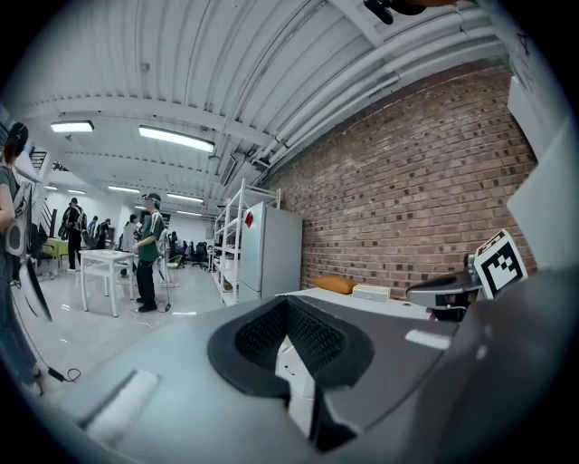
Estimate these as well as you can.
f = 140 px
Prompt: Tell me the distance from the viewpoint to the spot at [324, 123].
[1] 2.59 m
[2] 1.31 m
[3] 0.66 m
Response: [2] 1.31 m

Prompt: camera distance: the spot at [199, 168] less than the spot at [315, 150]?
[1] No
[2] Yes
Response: [1] No

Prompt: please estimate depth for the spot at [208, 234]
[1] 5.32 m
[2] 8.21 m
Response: [1] 5.32 m

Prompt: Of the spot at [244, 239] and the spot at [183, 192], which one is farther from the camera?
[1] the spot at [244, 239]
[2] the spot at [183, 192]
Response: [2] the spot at [183, 192]

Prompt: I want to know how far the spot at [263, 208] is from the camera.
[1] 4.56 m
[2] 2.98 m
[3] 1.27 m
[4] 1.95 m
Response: [3] 1.27 m

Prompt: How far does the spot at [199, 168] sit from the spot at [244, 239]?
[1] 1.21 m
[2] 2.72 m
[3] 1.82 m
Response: [2] 2.72 m

